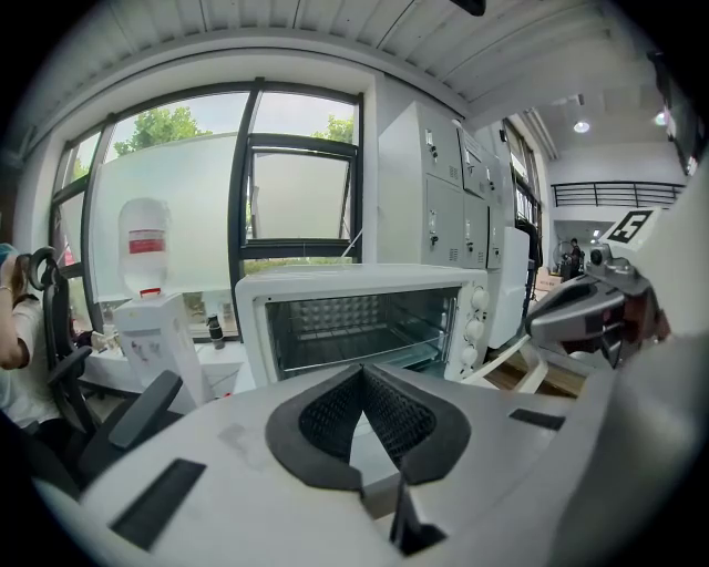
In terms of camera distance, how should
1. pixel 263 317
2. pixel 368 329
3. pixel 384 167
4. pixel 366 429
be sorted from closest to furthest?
1. pixel 263 317
2. pixel 366 429
3. pixel 368 329
4. pixel 384 167

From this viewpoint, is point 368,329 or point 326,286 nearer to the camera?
point 326,286

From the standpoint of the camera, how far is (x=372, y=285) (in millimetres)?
202

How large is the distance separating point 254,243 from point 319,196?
63.0 centimetres

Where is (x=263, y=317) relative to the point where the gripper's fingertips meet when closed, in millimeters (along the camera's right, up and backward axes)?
(-111, 15, -56)

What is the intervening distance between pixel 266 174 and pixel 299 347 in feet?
4.406

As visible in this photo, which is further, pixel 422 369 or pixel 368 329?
pixel 368 329

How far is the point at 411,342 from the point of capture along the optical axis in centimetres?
39.8

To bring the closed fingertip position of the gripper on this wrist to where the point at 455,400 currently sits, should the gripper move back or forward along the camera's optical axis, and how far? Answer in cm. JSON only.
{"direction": "back", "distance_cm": 5.9}

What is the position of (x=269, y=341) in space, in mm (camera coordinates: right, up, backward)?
(-102, -69, -175)

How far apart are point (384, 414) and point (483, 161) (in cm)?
141.4

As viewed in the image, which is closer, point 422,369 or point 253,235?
point 422,369

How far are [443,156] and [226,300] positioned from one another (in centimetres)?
167.1

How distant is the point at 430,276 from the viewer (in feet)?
0.765

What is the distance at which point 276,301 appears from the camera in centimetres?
17.1

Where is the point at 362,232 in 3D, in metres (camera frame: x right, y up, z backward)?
(0.038, 0.392, -1.267)

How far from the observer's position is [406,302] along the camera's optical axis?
1.436 ft

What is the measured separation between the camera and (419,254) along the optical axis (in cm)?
72.4

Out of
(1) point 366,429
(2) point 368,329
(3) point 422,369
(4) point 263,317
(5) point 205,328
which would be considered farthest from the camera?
(5) point 205,328

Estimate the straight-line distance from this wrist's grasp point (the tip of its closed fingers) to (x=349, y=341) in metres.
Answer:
0.327

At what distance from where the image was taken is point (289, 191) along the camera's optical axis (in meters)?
1.168

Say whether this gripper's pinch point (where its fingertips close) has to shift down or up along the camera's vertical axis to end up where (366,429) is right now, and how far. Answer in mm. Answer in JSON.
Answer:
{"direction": "down", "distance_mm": 211}

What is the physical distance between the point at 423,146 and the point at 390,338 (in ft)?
2.787

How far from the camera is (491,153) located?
0.851 meters

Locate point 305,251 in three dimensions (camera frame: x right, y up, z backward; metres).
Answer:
(-0.381, 0.221, -1.169)

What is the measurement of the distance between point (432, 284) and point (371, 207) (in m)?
1.016

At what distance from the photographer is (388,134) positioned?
0.836m
